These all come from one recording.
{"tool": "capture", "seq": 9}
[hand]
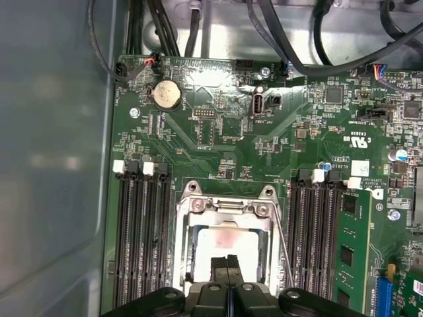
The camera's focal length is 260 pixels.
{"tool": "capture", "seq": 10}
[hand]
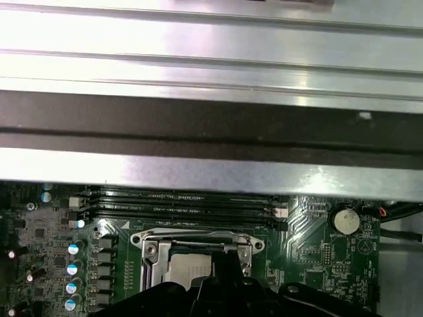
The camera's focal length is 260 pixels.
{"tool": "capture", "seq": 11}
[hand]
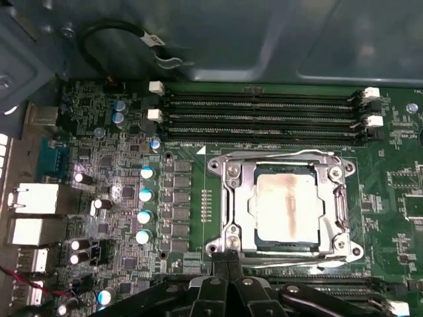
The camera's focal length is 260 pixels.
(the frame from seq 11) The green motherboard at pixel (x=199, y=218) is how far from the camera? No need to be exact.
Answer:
17 cm.
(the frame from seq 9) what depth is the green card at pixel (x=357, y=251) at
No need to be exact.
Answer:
16 cm.
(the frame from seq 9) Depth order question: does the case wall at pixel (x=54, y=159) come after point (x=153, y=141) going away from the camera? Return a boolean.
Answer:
False
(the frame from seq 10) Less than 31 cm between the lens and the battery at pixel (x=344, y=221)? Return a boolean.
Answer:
True
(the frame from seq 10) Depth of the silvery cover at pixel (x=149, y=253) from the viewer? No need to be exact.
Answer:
19 cm.
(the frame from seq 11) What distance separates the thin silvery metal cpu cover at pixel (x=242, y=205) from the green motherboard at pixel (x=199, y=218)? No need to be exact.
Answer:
3 cm.
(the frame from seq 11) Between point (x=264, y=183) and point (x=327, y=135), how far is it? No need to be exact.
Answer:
6 cm.
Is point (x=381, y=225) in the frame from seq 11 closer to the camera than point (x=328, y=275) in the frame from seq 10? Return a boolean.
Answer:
True
